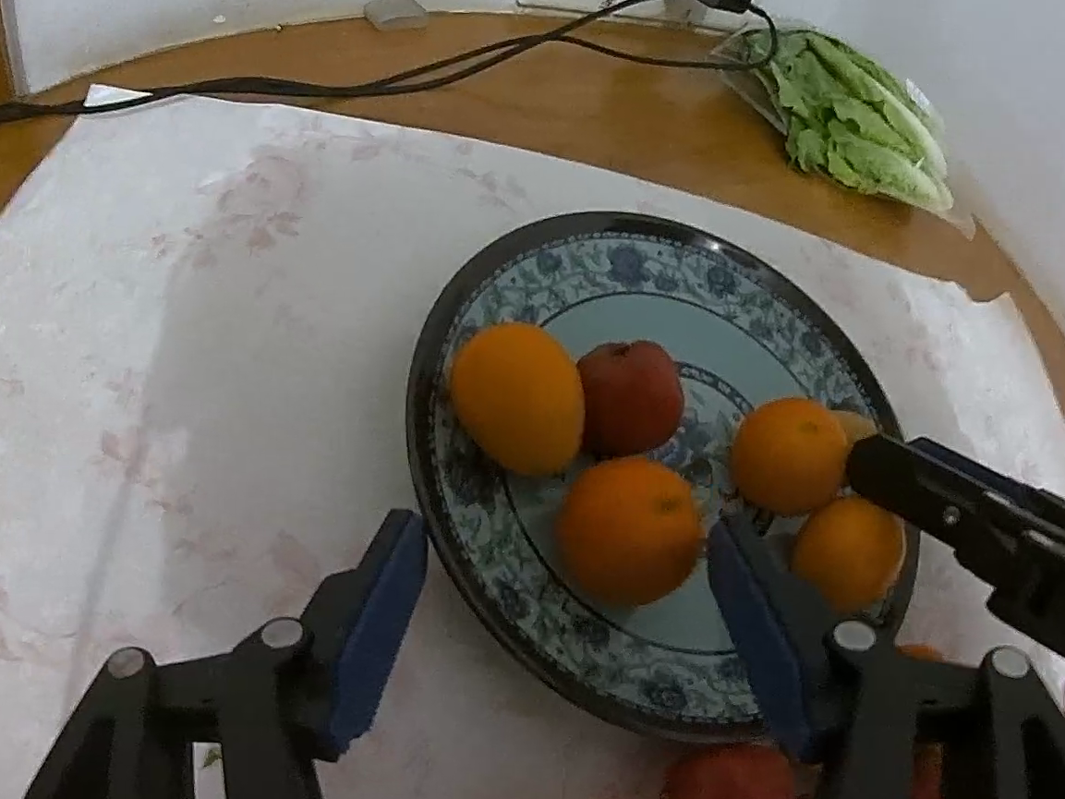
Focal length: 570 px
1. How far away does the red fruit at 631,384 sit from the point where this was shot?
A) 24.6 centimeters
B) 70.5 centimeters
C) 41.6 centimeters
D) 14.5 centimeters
D
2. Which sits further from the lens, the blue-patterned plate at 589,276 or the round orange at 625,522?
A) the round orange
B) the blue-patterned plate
B
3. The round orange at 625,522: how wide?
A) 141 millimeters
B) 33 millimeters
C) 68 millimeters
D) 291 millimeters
B
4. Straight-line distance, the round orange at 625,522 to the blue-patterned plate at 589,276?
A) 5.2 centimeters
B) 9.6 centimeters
B
